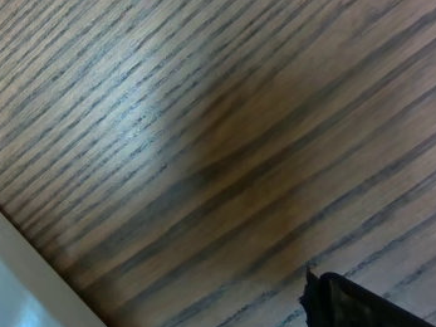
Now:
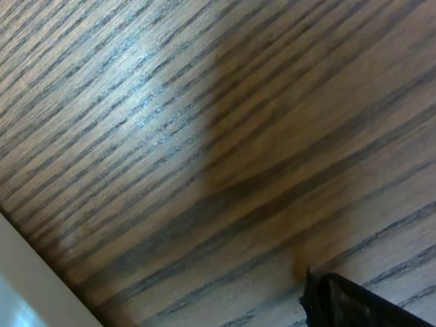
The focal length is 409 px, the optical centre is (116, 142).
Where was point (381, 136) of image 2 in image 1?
[323, 121]
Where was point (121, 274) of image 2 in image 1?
[104, 258]
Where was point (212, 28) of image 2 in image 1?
[177, 34]
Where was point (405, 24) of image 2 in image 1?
[334, 27]
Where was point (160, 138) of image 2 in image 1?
[135, 131]
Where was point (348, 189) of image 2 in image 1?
[299, 168]
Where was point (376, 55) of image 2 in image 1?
[313, 53]
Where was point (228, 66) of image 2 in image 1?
[191, 66]
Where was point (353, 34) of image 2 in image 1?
[293, 36]
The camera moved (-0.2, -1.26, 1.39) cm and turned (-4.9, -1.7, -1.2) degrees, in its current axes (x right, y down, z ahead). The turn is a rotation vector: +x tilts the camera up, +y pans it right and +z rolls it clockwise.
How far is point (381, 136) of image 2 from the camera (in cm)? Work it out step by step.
Match in image 1: (323, 121)
Lens distortion: small
Corrected for the turn = (323, 121) rotated by (4.9, 1.7, 1.2) degrees = (341, 90)
Parallax in y = 90 - 136 = -46 px
Pixels from centre = 90 - 142 = -52 px
Depth = (focal length * move down - pixels from centre * move ahead) / parallax = (409 * (-1.26) - (-52) * 1.39) / (-46) = (-515.34 - (-72.28)) / (-46) = -443.06 / (-46) = 9.6 cm
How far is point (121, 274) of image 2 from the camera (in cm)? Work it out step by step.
Match in image 1: (104, 258)
Lens distortion: small
Corrected for the turn = (104, 258) rotated by (4.9, 1.7, 1.2) degrees = (114, 221)
Parallax in y = 221 - 274 = -53 px
Pixels from centre = 221 - 142 = 79 px
Depth = (focal length * move down - pixels from centre * move ahead) / parallax = (409 * (-1.26) - 79 * 1.39) / (-53) = (-515.34 - 109.81) / (-53) = -625.15 / (-53) = 11.8 cm
